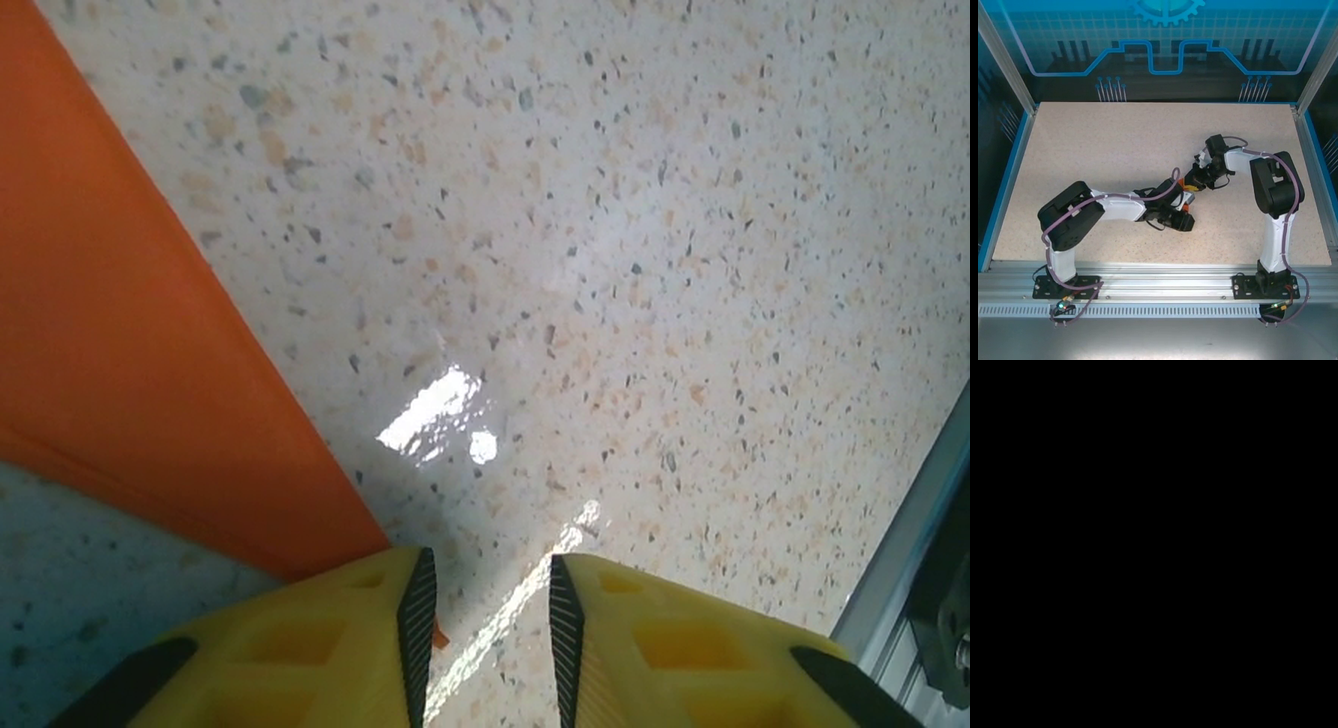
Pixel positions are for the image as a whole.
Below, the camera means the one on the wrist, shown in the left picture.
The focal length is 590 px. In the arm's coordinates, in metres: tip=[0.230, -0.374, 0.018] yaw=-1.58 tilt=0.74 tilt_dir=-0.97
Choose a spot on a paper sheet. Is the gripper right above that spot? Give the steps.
Paper sheet: at (123, 349)
Going straight down, the gripper lands at: (460, 560)
Gap right in the image ≈ -0.048 m
Gap up in the image ≈ 0.039 m
Image right, in the arm's axes = (cos(yaw), sin(yaw)) = (cos(-1.58), sin(-1.58)) = (-0.009, -1.000)
Image up, in the arm's axes = (-sin(yaw), cos(yaw)) = (1.000, -0.009)
Move = gap right · image right + gap up · image up = -0.048 · (-0.009, -1.000) + 0.039 · (1.000, -0.009) = (0.039, 0.048) m
Target = tip + move = (0.230, -0.374) + (0.039, 0.048) = (0.269, -0.326) m
Distance to move = √(0.039² + 0.048²) = 0.062 m
Lined up (within 0.02 m)? 0.062 ≥ 0.02, so no
